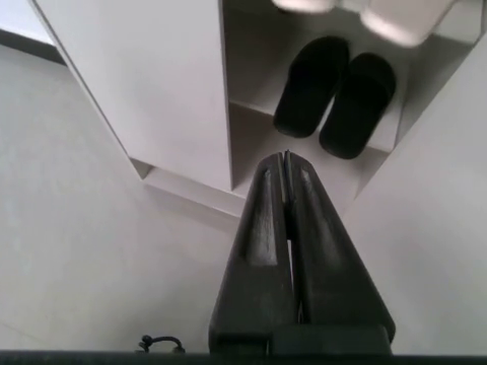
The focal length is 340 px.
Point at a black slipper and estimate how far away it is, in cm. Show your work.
Position in the image: (319, 65)
Edges: (289, 74), (331, 95)
Size in the image = √((331 - 289)² + (95 - 74)²) = 47 px
Real size ≈ 8.8 cm
Depth = focal length · real size / size in the image = 340 · 8.8 / 47 = 63.7 cm
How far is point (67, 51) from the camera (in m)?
0.538
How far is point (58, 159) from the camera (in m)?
1.008
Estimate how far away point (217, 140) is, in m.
0.627
